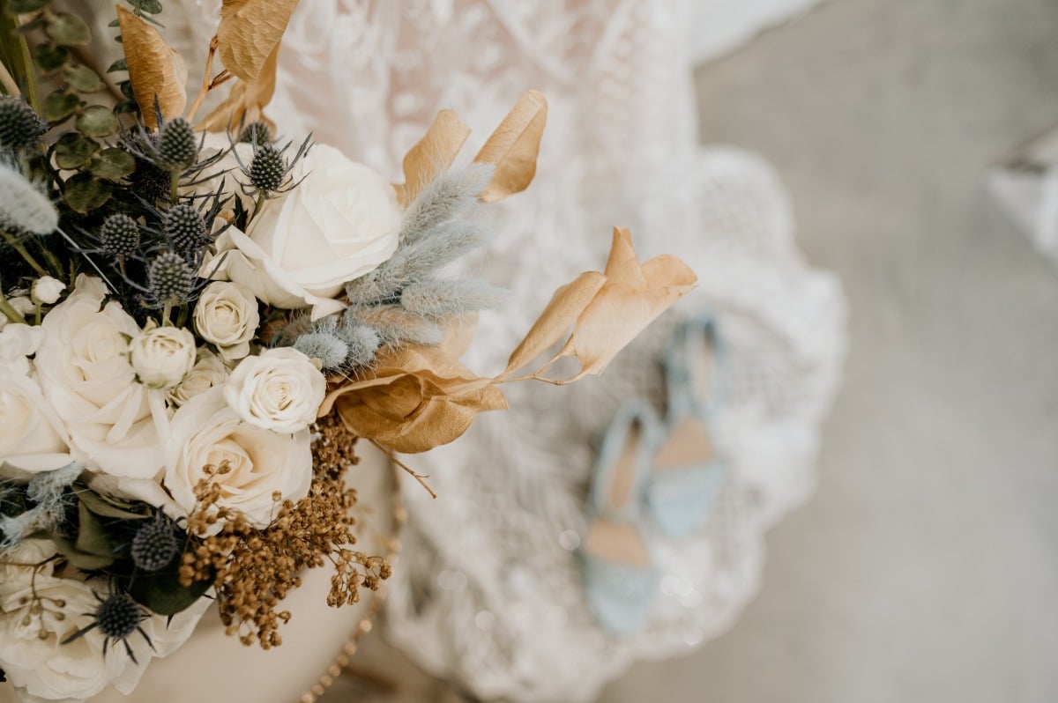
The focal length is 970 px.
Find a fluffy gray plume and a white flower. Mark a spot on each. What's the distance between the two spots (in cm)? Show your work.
Fluffy gray plume: at (417, 260), depth ≈ 44.2 cm
White flower: at (100, 385), depth ≈ 40.2 cm
Gap across the image ≈ 13.8 cm
Depth gap = 44.2 - 40.2 = 4.0 cm
Straight-line distance = √(gap across the image² + depth gap²) = √(13.8² + 4.0²) = 14.4 cm
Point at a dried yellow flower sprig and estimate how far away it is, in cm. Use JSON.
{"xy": [281, 545], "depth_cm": 43.2}
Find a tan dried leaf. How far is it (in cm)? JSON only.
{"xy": [605, 310], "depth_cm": 43.1}
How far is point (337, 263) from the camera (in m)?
0.430
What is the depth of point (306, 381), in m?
0.415
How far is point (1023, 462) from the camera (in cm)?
116.9
